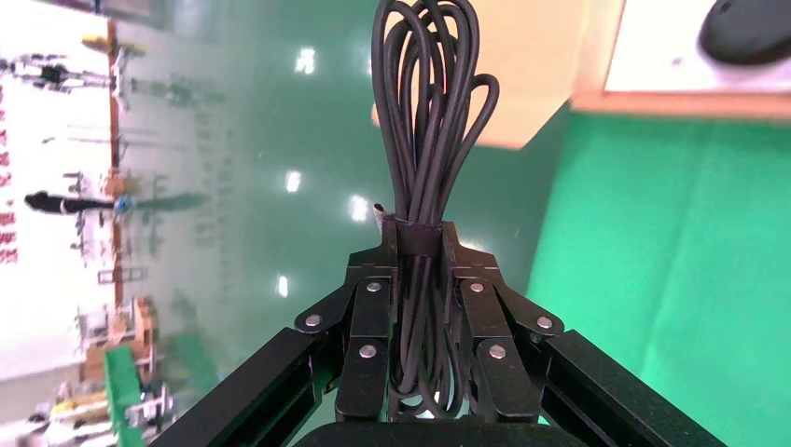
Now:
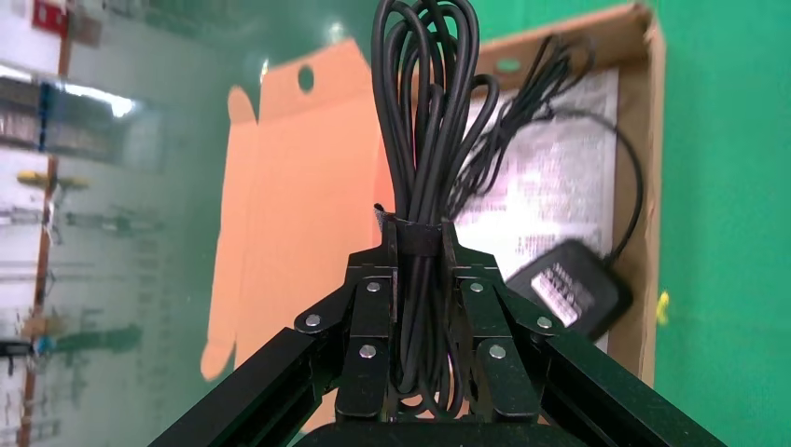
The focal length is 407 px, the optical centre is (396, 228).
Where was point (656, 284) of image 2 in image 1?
out of view
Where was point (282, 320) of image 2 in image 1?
hidden
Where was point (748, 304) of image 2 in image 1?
out of view
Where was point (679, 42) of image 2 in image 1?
out of view
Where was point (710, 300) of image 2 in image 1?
out of view
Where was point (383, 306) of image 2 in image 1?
on the gripper
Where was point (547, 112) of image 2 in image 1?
out of view
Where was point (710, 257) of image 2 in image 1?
out of view
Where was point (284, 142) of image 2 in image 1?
out of view
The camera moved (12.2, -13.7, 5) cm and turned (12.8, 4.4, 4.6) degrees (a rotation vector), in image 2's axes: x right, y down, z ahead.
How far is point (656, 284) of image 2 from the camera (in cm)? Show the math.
In image 1: out of view, so can't triangulate
Estimated depth ≈ 20.7 cm
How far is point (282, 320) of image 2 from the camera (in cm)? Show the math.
In image 1: hidden, so can't triangulate
Estimated depth ≈ 36.9 cm
